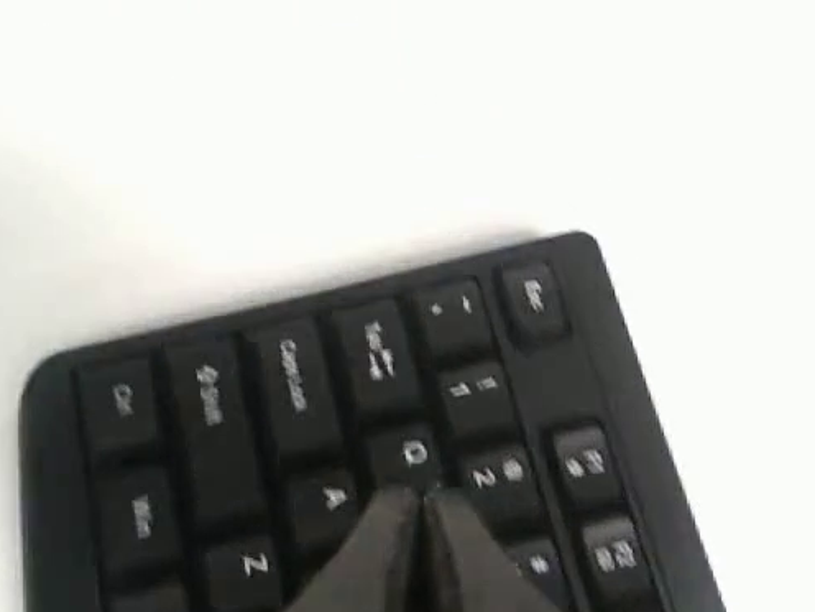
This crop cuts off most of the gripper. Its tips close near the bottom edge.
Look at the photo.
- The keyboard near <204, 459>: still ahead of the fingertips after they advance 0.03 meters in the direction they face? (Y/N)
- Y
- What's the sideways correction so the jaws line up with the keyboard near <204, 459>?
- Probably 4.4 centimeters to the left.
